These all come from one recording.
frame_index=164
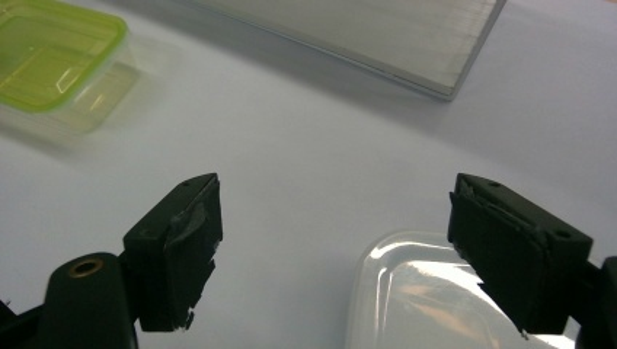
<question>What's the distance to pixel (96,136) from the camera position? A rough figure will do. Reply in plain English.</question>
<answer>Looking through the camera, pixel (96,136) is about 28 centimeters away.</answer>
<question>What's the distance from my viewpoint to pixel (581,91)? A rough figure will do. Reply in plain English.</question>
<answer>The camera is separated from pixel (581,91) by 27 centimeters.</answer>
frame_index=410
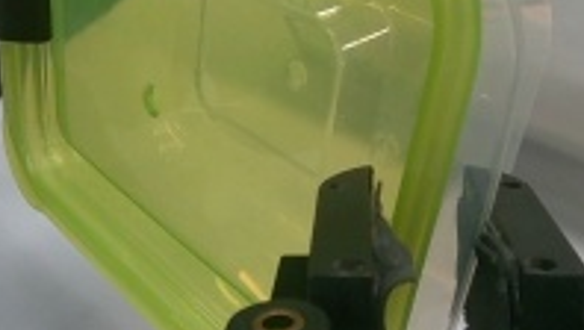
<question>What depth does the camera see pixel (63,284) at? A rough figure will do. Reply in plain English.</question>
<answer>From where the picture was taken, pixel (63,284) is about 38 centimeters away.</answer>
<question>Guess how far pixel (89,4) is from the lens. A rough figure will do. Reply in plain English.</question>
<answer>In camera coordinates, pixel (89,4) has a depth of 18 centimeters.</answer>
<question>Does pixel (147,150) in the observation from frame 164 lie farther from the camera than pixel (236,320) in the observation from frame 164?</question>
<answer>yes</answer>
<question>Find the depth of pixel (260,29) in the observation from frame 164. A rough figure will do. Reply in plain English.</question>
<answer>The distance from the camera to pixel (260,29) in the observation from frame 164 is 33 centimeters.</answer>
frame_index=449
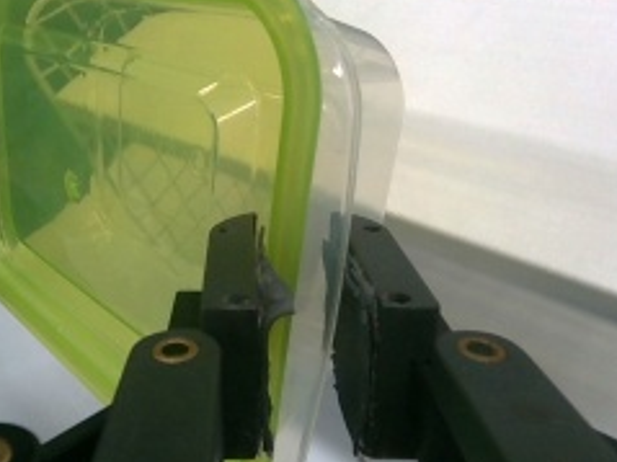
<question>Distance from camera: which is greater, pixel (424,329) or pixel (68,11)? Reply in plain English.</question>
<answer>Depth comparison of pixel (424,329) and pixel (68,11): the farther is pixel (68,11).</answer>
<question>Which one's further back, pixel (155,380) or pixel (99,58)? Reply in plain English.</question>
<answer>Seen from the camera, of pixel (155,380) and pixel (99,58) the further one is pixel (99,58).</answer>
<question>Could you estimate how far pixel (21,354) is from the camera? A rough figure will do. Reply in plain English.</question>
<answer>The estimated depth of pixel (21,354) from the camera is 46 centimeters.</answer>
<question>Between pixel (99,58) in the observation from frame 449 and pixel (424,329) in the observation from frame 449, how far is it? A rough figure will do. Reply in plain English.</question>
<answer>The actual distance between pixel (424,329) in the observation from frame 449 and pixel (99,58) in the observation from frame 449 is close to 13 centimeters.</answer>
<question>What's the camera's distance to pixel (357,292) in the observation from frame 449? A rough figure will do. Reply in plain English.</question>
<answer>The range from the camera to pixel (357,292) in the observation from frame 449 is 8 centimeters.</answer>
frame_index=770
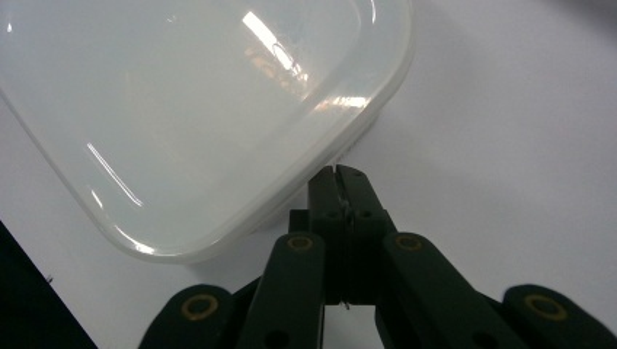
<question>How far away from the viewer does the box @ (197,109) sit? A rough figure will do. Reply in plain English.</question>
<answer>Along the camera's viewing axis, the box @ (197,109) is 16 centimeters out.</answer>
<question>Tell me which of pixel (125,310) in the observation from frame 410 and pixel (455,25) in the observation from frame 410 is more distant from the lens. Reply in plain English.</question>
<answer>Between pixel (125,310) in the observation from frame 410 and pixel (455,25) in the observation from frame 410, the object deeper in the scene is pixel (125,310) in the observation from frame 410.</answer>
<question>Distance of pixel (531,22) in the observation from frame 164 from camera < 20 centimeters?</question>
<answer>no</answer>
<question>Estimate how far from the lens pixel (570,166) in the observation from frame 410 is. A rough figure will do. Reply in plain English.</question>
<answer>The camera depth at pixel (570,166) in the observation from frame 410 is 31 centimeters.</answer>
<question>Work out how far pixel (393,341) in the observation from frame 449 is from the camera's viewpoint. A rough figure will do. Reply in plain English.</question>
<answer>From the lens, pixel (393,341) in the observation from frame 449 is about 8 centimeters away.</answer>
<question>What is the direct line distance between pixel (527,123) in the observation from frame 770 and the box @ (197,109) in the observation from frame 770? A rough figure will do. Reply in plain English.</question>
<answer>The box @ (197,109) in the observation from frame 770 lies at a distance from pixel (527,123) in the observation from frame 770 of about 16 centimeters.</answer>
